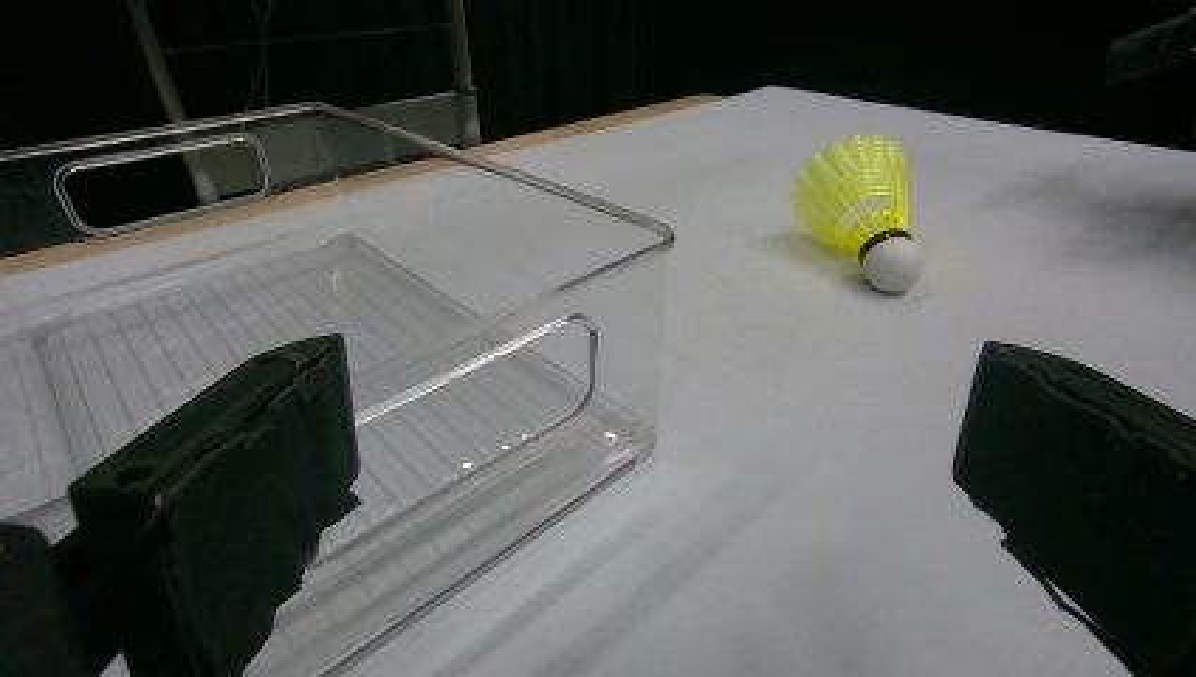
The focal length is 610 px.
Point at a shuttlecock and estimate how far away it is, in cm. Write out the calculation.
Position in the image: (850, 198)
Opposite edges: (806, 224), (906, 209)
Size in the image = sqrt((906 - 806)^2 + (224 - 209)^2) = 101 px
True size ≈ 5.0 cm
Depth = focal length * true size / size in the image = 610 * 5.0 / 101 = 30.2 cm
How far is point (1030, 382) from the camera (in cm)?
7.6
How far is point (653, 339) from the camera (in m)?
0.18
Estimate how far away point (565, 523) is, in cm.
18.6
